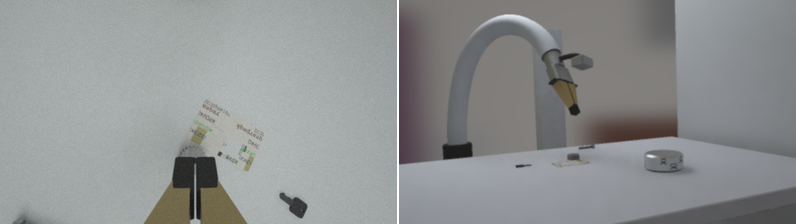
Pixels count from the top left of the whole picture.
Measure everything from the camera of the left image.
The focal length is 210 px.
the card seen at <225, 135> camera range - 24.7 cm
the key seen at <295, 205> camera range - 24.6 cm
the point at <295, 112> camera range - 27.6 cm
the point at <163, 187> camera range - 22.2 cm
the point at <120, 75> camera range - 23.5 cm
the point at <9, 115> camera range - 20.4 cm
